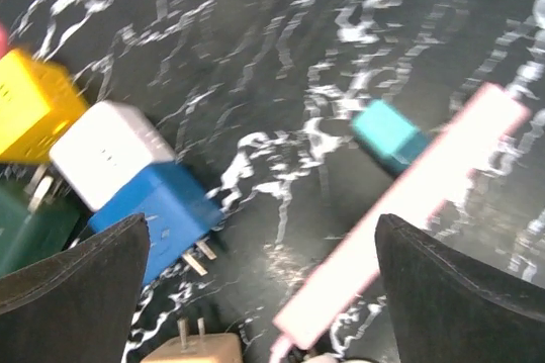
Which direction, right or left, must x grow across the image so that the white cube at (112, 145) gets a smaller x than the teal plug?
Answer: right
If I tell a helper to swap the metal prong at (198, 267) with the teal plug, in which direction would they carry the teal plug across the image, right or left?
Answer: left
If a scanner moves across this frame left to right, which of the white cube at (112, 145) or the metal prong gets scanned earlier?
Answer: the white cube
